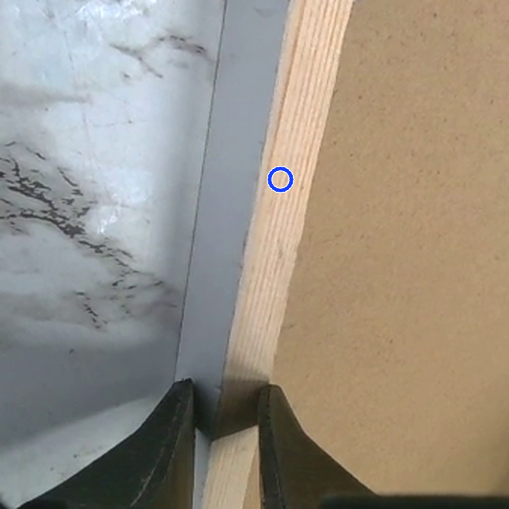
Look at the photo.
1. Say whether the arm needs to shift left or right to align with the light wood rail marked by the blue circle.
Right.
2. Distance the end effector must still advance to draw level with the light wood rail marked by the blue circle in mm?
Roughly 21 mm.
